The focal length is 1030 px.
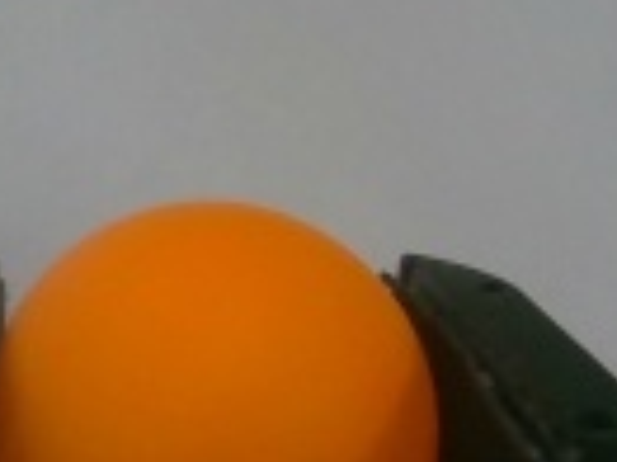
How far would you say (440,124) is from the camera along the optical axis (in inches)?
8.31

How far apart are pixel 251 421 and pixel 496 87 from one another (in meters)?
0.162

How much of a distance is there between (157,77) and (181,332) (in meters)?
0.132

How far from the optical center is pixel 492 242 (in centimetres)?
19.9

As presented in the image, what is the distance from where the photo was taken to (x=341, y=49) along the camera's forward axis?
21.4cm

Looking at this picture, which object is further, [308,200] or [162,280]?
[308,200]

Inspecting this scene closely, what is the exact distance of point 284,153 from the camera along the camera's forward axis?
0.640 ft

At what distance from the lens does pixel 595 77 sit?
0.761 feet

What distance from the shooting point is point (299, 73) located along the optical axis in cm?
20.7

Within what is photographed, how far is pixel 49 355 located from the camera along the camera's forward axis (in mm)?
73

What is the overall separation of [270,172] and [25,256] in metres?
0.049

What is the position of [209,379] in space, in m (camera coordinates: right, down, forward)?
(-0.007, 0.010, 0.070)

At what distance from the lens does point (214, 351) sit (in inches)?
2.77

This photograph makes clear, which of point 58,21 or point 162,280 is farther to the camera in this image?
point 58,21

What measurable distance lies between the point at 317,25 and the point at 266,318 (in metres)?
0.151

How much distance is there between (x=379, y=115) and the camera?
207mm

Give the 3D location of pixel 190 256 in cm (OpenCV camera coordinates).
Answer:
(-0.9, 0.2, 7.5)

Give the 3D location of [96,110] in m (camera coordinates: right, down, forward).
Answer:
(-0.039, -0.022, 0.186)

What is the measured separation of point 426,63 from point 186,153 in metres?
0.059

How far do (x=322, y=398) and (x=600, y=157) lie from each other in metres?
0.159
